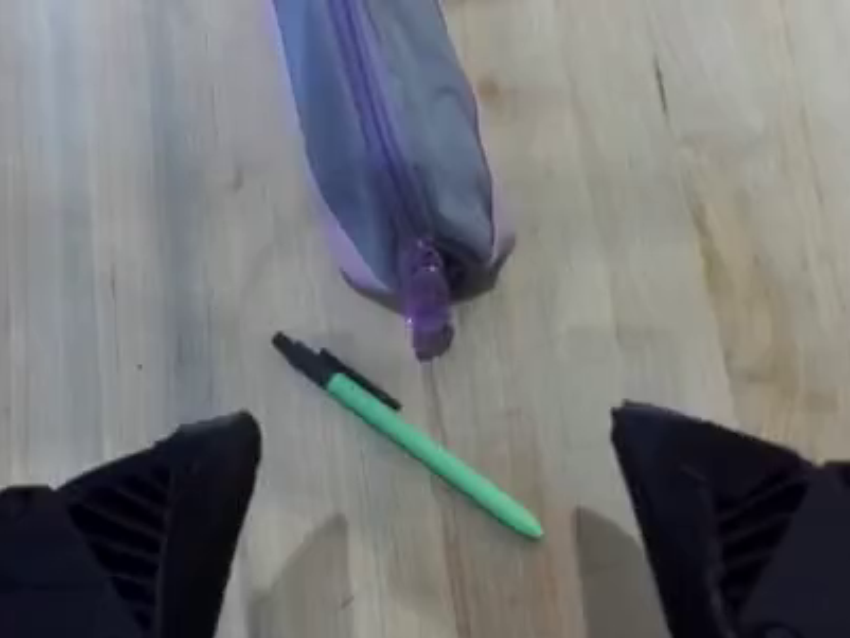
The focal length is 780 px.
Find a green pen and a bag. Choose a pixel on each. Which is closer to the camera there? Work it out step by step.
Green pen: pixel (321, 367), depth: about 34.7 cm
Bag: pixel (386, 104), depth: about 27.2 cm
Compare the depths: 27.2 < 34.7
Closer: bag
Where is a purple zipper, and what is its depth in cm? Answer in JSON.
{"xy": [425, 285], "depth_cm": 31.4}
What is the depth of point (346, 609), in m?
0.330
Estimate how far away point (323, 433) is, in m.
0.346
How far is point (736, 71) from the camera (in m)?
0.383
